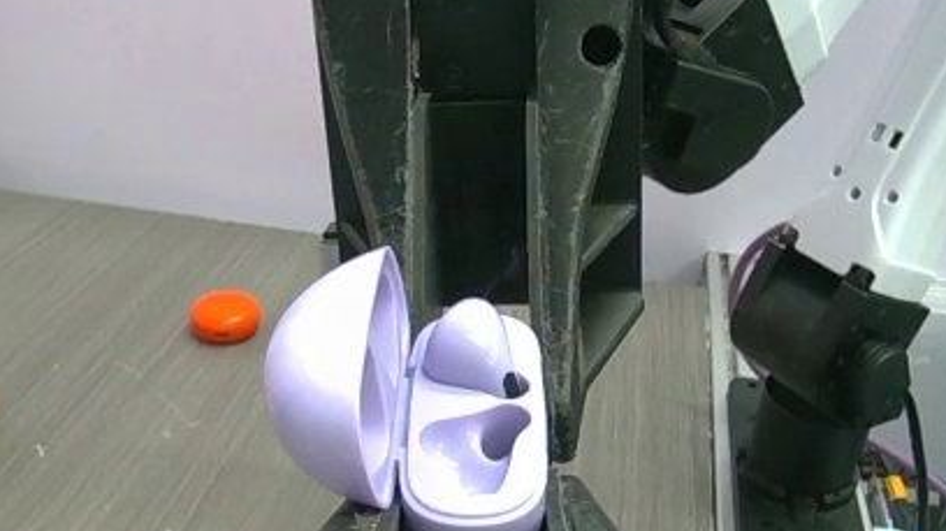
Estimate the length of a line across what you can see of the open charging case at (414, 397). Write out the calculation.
True size ≈ 4.5 cm
Opposite edges: (302, 293), (543, 517)
Apparent size = √((543 − 302)² + (517 − 293)²) = 329 px
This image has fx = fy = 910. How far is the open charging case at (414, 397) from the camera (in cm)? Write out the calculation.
Distance = focal length × true size ÷ apparent size = 910 × 4.5 ÷ 329 = 12.4 cm
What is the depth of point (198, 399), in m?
0.585
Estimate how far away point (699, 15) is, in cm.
29.6
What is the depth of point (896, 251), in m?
0.426
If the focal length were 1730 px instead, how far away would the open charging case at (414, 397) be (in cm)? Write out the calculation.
Distance = focal length × true size ÷ apparent size = 1730 × 4.5 ÷ 329 = 23.7 cm
